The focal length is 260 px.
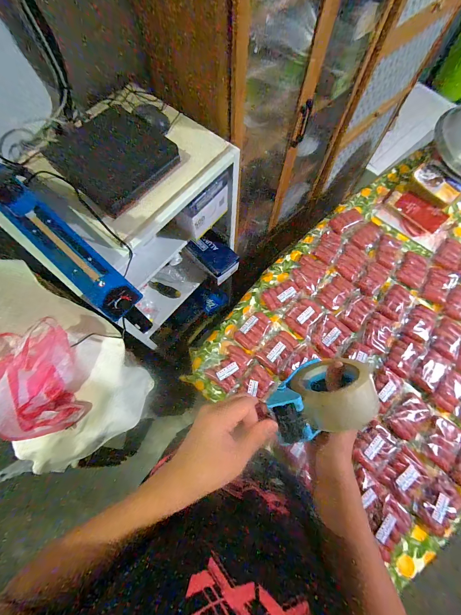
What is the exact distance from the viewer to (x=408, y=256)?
0.942 m

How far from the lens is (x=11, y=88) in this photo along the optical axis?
1.862 feet

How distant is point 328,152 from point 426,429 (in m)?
1.062

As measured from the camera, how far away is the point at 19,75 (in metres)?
0.575

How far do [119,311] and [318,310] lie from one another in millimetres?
643

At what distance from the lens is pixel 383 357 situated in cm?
82.5

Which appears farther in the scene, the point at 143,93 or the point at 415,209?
the point at 415,209

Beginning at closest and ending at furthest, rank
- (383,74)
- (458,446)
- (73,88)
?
(73,88) → (458,446) → (383,74)

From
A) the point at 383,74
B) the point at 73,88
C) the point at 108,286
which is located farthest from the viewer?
the point at 383,74

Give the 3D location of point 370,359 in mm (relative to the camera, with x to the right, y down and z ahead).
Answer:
(457, 169, 840)

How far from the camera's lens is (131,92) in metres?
0.618

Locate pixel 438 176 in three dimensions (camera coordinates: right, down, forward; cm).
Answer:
(80.6, -50.7, 99.3)

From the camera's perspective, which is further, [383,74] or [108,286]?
[383,74]

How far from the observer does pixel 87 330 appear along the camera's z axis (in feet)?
2.608

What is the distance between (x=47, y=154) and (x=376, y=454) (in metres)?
1.115

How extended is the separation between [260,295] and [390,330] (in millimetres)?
443

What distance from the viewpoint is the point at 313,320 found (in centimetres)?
86.0

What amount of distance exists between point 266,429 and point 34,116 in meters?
0.858

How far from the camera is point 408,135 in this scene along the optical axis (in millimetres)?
1658

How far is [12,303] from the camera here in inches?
26.54

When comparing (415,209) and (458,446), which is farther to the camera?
(415,209)

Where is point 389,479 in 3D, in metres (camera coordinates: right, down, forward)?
(0.435, 0.470, 0.704)

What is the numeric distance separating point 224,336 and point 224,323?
0.046 metres
